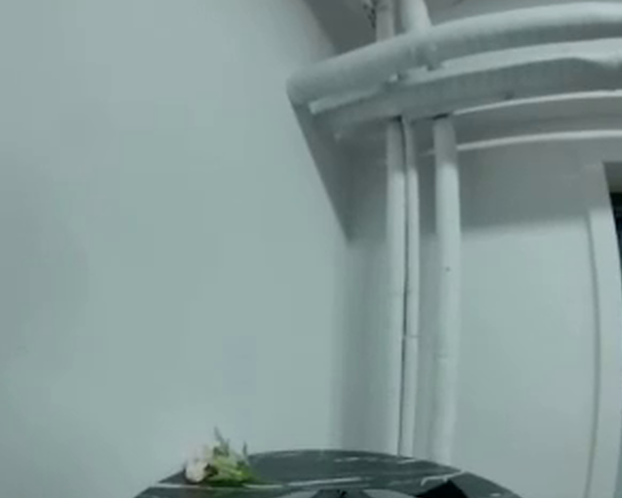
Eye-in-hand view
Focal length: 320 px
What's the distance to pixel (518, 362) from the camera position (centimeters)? 98.2 cm
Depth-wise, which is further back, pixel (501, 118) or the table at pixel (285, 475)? pixel (501, 118)
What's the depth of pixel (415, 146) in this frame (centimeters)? 132.5 cm
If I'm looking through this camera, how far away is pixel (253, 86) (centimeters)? 108.1 cm
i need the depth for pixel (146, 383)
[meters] 0.614 m
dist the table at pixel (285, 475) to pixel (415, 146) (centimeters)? 128.2 cm
